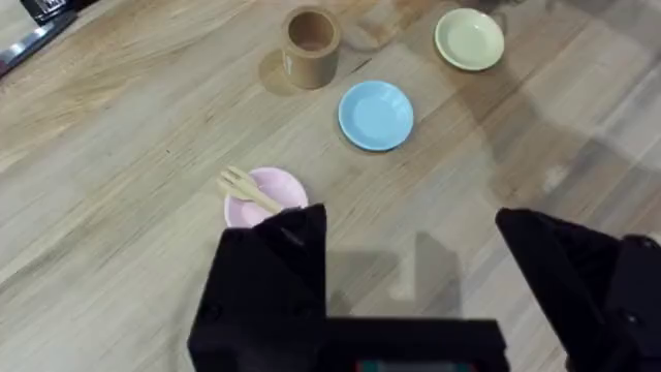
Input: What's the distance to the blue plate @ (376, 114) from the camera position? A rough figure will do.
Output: 40 cm
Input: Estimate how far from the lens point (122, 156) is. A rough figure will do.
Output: 37 cm
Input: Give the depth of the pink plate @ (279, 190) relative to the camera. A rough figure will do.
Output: 37 cm
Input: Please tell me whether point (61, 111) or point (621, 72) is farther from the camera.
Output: Point (621, 72)
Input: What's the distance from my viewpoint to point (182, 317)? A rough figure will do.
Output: 34 cm
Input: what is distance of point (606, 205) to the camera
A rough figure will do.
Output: 40 cm
